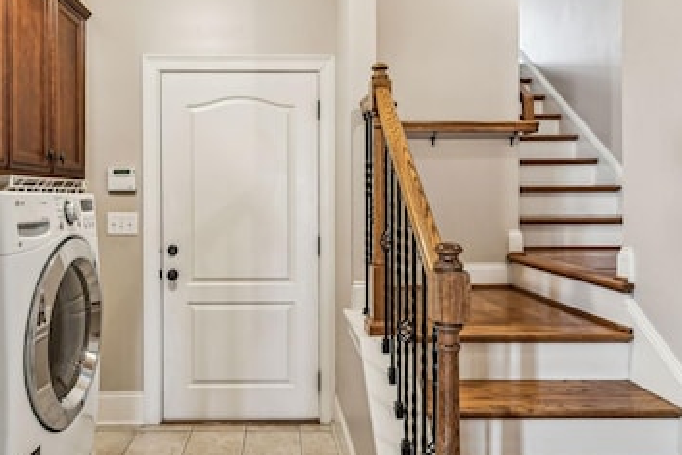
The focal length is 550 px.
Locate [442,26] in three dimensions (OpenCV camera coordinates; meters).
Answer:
(0.55, -1.13, 3.06)

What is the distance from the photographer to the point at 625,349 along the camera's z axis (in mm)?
2090

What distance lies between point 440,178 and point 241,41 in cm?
135

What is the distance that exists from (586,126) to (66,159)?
347cm

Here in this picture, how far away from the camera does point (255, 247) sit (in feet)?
9.83

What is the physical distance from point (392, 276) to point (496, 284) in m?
1.40

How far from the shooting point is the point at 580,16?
418 cm

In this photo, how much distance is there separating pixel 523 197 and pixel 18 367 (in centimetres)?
300

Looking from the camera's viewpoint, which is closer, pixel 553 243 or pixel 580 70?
pixel 553 243

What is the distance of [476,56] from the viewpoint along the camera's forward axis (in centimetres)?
310

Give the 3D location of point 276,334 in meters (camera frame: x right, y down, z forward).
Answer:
(-0.37, 0.59, 3.04)

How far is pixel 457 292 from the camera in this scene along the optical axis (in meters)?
1.29

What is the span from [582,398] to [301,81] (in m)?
2.00

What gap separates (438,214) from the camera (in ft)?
10.3

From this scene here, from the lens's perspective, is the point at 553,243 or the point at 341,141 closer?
the point at 341,141

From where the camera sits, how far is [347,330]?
2527 mm

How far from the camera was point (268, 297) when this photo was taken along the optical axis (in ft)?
9.93

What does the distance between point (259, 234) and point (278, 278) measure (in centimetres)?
27

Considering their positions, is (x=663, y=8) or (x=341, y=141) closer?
(x=663, y=8)

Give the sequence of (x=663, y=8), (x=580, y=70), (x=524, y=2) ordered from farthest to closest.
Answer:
(x=524, y=2) > (x=580, y=70) > (x=663, y=8)

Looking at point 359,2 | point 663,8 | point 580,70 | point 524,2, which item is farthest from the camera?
point 524,2

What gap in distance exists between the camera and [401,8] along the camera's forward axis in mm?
3029

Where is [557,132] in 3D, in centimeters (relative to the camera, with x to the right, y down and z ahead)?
(164, -74, 434)
